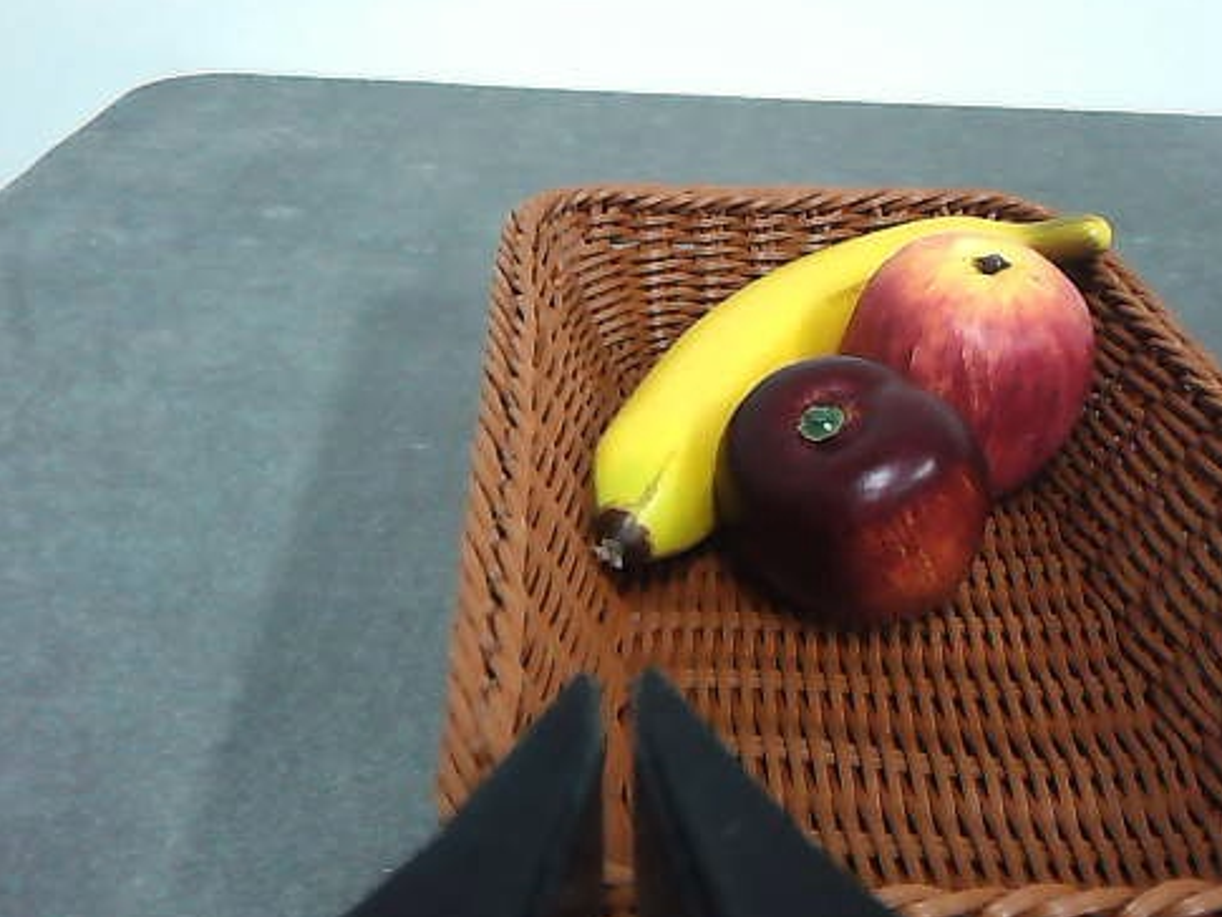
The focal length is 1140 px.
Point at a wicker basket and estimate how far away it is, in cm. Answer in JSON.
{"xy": [553, 585], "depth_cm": 24.4}
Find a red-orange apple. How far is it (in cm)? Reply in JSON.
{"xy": [978, 343], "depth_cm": 30.4}
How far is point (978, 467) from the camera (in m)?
0.264
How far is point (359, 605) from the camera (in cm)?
30.5
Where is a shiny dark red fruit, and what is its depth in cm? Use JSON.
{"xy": [852, 487], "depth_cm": 25.3}
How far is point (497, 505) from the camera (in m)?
0.245
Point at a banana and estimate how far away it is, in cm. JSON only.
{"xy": [714, 384], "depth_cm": 30.9}
